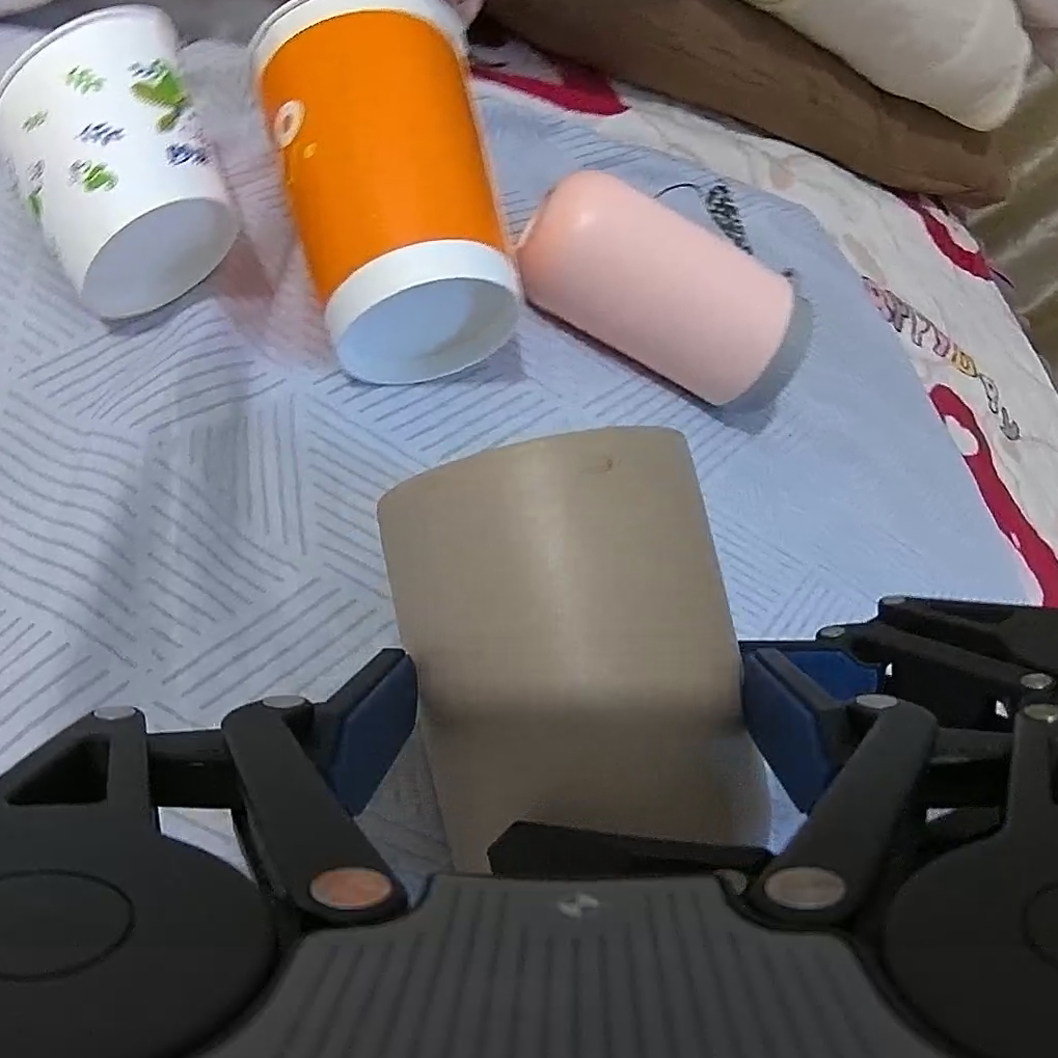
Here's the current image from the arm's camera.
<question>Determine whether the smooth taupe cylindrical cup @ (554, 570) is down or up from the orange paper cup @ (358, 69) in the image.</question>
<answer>down</answer>
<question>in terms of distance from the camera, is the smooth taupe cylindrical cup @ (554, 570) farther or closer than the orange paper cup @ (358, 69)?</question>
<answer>closer</answer>
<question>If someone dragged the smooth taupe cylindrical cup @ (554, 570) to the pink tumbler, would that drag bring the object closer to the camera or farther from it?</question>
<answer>farther</answer>
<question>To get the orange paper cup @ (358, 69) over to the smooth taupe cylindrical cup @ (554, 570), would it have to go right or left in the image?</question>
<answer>right</answer>
